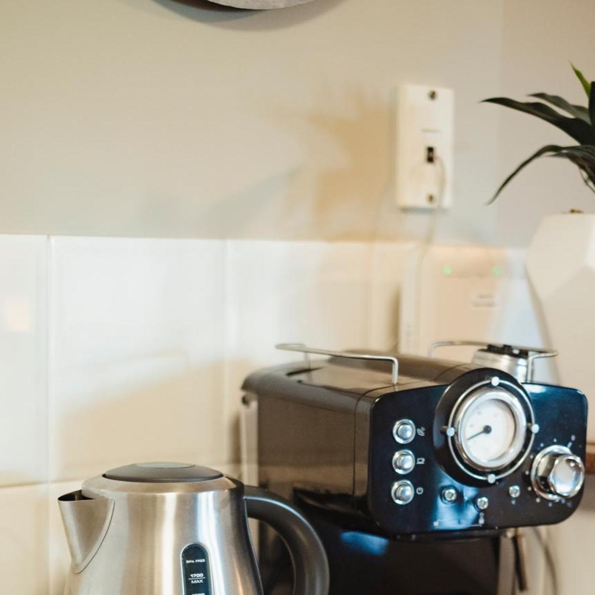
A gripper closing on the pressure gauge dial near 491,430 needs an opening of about 7 cm.
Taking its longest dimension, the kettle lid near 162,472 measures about 9 cm.
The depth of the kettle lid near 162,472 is 142 cm.
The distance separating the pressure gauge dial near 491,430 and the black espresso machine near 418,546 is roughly 17 cm.
